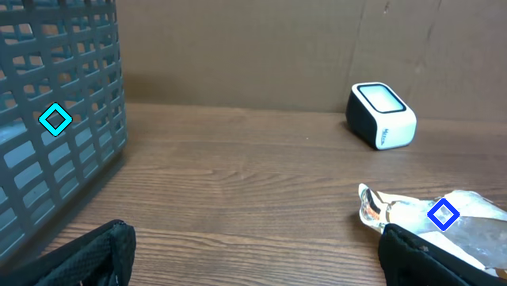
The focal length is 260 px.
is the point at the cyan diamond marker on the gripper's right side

No.

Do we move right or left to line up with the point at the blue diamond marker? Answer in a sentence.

Measured against the claw, the point at the blue diamond marker lies right.

